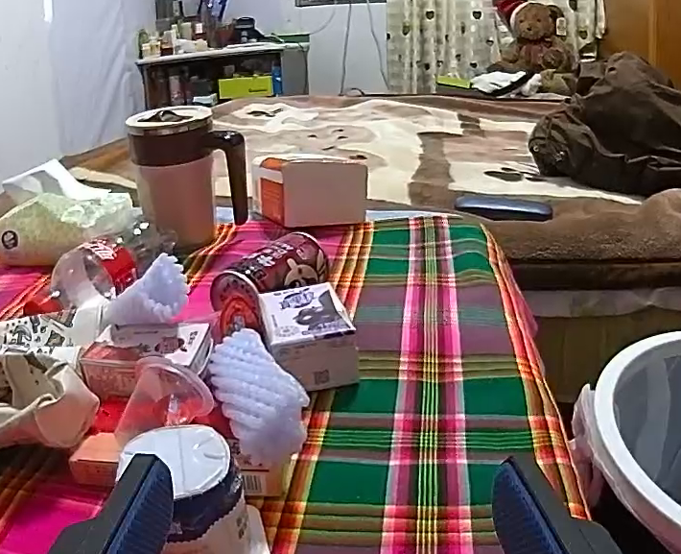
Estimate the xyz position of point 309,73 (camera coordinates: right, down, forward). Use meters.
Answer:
(-0.151, -1.018, 2.837)

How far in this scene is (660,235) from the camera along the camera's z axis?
70.0 cm

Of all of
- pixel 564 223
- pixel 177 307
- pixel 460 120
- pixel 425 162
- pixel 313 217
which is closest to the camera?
pixel 177 307

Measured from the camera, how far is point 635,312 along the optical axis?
0.700 metres

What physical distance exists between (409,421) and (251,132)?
1255mm

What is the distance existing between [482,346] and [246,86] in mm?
2386

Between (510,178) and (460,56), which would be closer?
(510,178)

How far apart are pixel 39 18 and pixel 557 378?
2.018 metres

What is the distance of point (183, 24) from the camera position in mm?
2624

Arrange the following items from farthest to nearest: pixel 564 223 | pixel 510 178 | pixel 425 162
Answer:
1. pixel 425 162
2. pixel 510 178
3. pixel 564 223

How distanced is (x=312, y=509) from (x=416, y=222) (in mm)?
386

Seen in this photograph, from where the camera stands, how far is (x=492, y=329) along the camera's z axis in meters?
0.399

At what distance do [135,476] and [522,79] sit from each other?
2.625m

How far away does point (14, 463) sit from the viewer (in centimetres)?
28.1

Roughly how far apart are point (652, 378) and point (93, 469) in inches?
14.12

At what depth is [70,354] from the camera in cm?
32.4

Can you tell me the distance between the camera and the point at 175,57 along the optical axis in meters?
2.498

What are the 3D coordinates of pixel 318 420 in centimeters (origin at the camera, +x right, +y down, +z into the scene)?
(-1.2, 7.9, 32.0)

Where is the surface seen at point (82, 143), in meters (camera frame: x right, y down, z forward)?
(-1.011, -0.539, 2.138)

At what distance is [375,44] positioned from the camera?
2.743 metres

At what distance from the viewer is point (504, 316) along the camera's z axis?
16.42 inches

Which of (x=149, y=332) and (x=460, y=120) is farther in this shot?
(x=460, y=120)

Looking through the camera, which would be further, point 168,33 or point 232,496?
point 168,33
